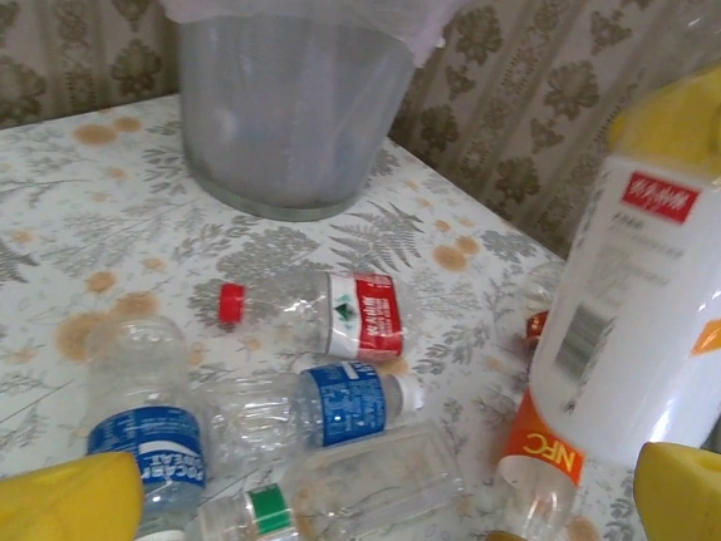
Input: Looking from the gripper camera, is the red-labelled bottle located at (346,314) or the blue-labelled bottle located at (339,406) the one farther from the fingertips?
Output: The red-labelled bottle
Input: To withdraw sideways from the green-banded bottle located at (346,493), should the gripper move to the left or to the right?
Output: Right
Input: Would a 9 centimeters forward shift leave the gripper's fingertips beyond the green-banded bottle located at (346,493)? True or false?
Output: False
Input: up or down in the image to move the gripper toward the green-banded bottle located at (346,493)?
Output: Down
